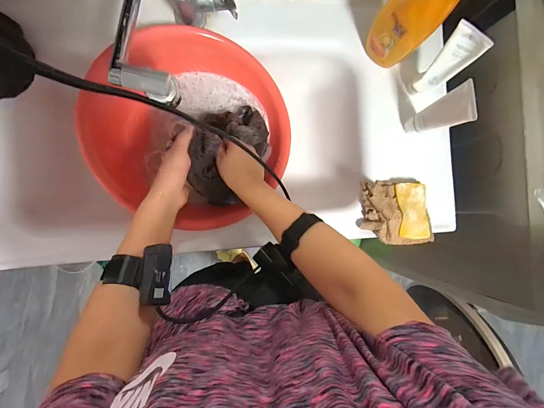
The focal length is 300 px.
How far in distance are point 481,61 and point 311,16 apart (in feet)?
1.15

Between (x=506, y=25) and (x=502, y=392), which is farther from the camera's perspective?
(x=506, y=25)

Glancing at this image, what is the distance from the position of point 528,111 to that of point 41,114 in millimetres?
862

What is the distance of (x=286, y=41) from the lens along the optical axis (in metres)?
0.59

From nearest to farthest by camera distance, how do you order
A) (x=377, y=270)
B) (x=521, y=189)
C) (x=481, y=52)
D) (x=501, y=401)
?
(x=501, y=401)
(x=377, y=270)
(x=481, y=52)
(x=521, y=189)

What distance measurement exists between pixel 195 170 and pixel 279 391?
0.31 metres

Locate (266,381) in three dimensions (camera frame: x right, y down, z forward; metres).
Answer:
(-0.005, 0.166, 0.277)

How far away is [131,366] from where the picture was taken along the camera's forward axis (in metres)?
0.34

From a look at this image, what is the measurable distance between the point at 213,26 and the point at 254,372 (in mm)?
581

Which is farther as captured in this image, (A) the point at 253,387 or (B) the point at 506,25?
(B) the point at 506,25

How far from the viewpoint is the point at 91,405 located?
0.861ft

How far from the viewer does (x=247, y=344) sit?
0.33 metres

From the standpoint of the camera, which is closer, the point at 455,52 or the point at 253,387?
the point at 253,387

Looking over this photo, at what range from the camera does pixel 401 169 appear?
0.60 m

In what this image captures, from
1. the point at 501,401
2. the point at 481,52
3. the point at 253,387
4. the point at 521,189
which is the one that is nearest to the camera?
the point at 501,401

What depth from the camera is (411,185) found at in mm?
564

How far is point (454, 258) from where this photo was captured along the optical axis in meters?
0.76

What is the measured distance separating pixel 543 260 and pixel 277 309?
0.46m

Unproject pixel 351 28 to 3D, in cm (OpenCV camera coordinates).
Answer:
(15.4, -34.0, 57.2)

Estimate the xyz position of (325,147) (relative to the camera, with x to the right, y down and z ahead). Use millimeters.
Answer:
(118, -125, 654)

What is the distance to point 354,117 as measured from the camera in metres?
0.61

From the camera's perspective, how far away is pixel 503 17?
1.773 ft

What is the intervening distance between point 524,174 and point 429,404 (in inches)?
19.38
